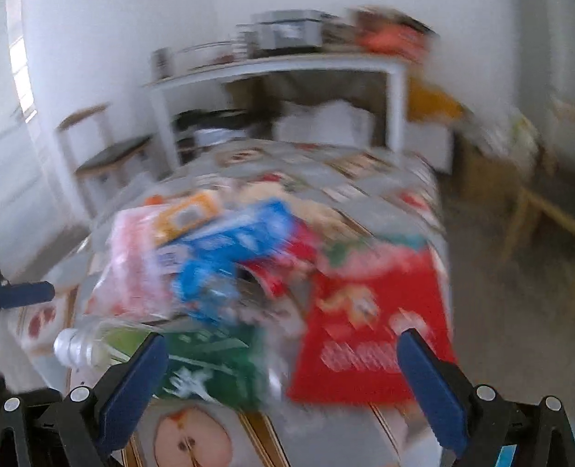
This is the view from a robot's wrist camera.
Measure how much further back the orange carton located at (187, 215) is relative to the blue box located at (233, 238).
About 5.0 cm.

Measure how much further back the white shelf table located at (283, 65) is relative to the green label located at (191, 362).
About 74.8 cm.

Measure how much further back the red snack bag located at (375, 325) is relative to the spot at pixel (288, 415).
About 6.0 cm.

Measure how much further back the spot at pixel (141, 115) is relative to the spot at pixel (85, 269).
About 131.1 cm.

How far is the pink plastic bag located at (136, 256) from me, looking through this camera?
About 26.8 cm.

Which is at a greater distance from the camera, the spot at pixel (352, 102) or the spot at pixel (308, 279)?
The spot at pixel (352, 102).

